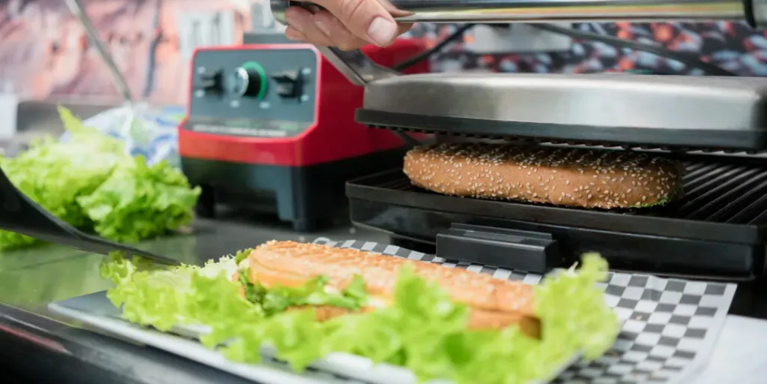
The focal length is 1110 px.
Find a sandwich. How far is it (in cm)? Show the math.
Location: (382, 283)
Edge pixels: (246, 259), (532, 306)
Size in pixels = sqrt((532 - 246)^2 + (306 - 259)^2) = 290 px
True size ≈ 19.0 cm
Depth = focal length * true size / size in pixels = 1110 * 19.0 / 290 = 72.7 cm
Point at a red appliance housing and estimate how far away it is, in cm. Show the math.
Location: (282, 129)
Edge pixels: (179, 138), (427, 71)
Size in pixels = sqrt((427 - 179)^2 + (138 - 71)^2) = 257 px
True size ≈ 23.2 cm
Depth = focal length * true size / size in pixels = 1110 * 23.2 / 257 = 100.2 cm
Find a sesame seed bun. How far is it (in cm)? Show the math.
Location: (546, 175)
Edge pixels: (404, 168), (679, 182)
Size in pixels = sqrt((679 - 404)^2 + (182 - 168)^2) = 275 px
True size ≈ 20.7 cm
Depth = focal length * true size / size in pixels = 1110 * 20.7 / 275 = 83.6 cm
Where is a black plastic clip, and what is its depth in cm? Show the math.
Location: (499, 248)
Edge pixels: (437, 241), (557, 254)
Size in pixels = sqrt((557 - 437)^2 + (254 - 241)^2) = 121 px
True size ≈ 9.0 cm
Depth = focal length * true size / size in pixels = 1110 * 9.0 / 121 = 82.6 cm
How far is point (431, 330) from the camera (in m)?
0.618
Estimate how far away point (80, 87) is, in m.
1.573
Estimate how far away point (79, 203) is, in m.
1.028
